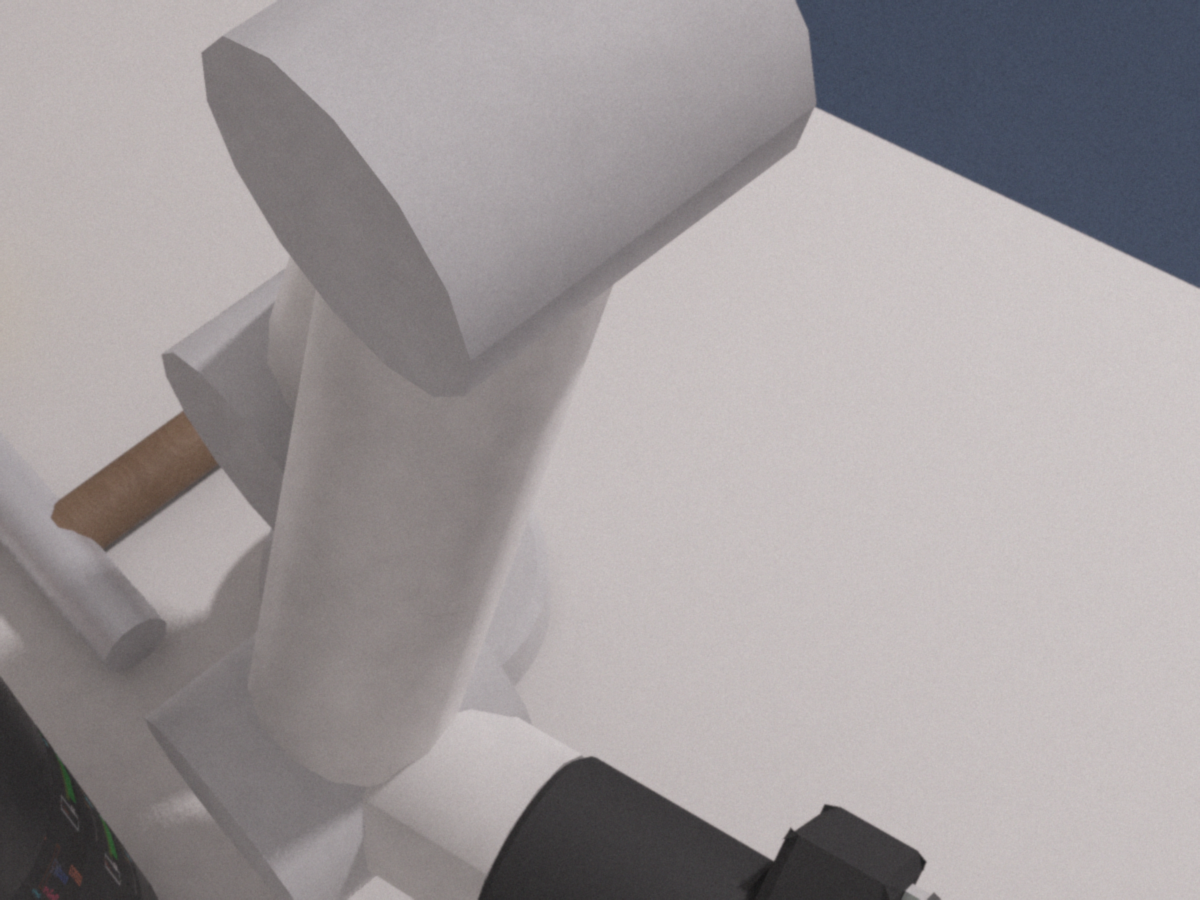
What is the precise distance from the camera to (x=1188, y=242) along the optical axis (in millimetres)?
1806

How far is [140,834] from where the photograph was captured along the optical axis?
2.317ft

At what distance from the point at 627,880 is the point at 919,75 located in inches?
58.08

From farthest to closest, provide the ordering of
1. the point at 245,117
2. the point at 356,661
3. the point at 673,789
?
the point at 673,789 > the point at 356,661 > the point at 245,117

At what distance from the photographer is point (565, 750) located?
580mm

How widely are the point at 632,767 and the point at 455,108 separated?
0.415m

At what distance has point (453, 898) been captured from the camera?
1.840 ft

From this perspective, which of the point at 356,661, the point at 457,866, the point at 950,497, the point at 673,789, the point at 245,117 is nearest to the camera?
the point at 245,117

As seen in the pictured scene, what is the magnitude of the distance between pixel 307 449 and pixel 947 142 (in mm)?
1491

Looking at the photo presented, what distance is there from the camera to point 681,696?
28.69 inches

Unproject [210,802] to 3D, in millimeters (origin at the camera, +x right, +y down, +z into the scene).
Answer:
(-116, 105, 590)

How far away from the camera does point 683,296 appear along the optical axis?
814 mm

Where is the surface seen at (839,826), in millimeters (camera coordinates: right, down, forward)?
(67, 105, 551)

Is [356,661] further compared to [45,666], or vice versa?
[45,666]

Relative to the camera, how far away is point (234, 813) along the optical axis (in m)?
0.554

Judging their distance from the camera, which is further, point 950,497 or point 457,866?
point 950,497

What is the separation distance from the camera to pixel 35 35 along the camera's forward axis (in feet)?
2.913

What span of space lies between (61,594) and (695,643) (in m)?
0.234

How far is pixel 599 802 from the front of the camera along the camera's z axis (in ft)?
1.827

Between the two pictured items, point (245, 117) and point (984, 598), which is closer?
point (245, 117)

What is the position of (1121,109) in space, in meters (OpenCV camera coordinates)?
(0.495, -0.323, 1.881)

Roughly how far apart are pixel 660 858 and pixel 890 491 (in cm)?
26.1

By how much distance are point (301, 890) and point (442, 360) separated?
247 millimetres
